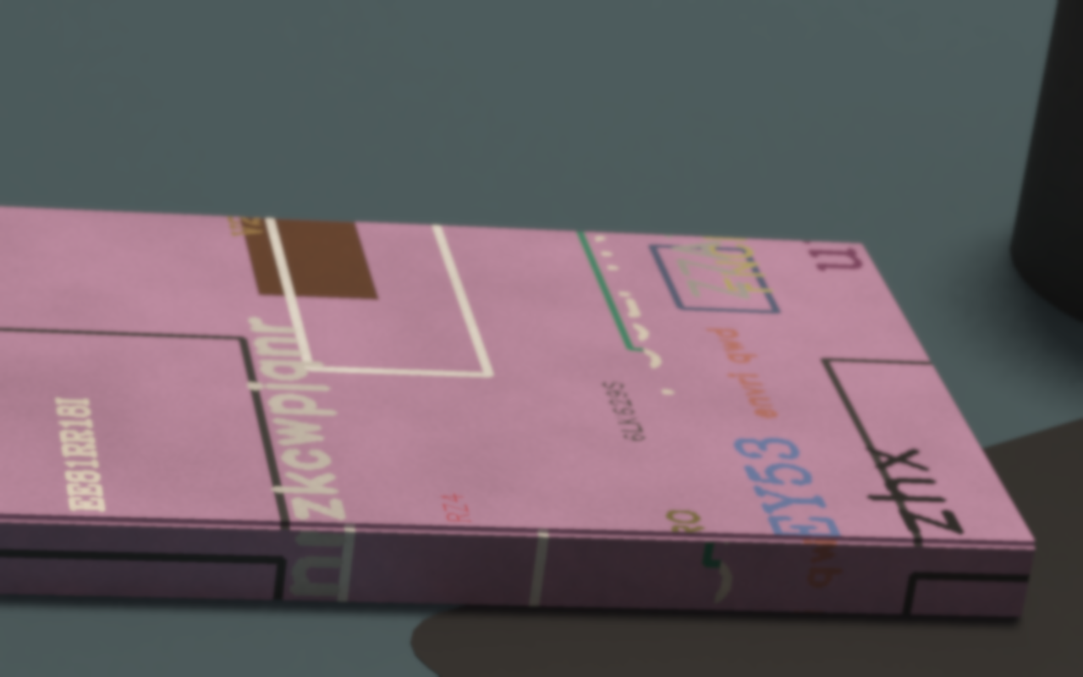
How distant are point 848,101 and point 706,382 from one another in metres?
0.184

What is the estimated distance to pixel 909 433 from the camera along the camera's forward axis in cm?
66.9

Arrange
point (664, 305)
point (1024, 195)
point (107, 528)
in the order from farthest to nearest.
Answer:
point (1024, 195)
point (664, 305)
point (107, 528)

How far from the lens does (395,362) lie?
66.9cm

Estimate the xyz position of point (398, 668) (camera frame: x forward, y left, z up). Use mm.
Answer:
(603, 22, -51)

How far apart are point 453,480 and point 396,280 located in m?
0.077

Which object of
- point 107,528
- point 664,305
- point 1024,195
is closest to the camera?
point 107,528

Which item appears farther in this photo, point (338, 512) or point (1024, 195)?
point (1024, 195)

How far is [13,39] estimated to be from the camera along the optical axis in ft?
2.691

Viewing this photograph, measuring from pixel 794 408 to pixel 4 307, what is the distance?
13.8 centimetres

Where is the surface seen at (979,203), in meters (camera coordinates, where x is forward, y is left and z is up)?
(0.804, -0.091, 0.028)

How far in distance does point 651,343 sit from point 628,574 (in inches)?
2.88

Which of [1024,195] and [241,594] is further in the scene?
[1024,195]

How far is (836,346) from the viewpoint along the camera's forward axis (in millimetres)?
698

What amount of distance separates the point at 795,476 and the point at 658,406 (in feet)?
0.100

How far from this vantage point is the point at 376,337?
2.223 feet

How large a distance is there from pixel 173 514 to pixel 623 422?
88 millimetres

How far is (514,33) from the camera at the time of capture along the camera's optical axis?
0.860m

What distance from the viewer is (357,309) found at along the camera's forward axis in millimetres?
687

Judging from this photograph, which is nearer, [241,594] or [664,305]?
[241,594]

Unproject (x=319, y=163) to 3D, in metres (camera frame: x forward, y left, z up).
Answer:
(0.780, 0.045, 0.035)

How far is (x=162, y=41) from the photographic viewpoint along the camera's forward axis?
2.721 ft

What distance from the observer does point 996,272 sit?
0.773m
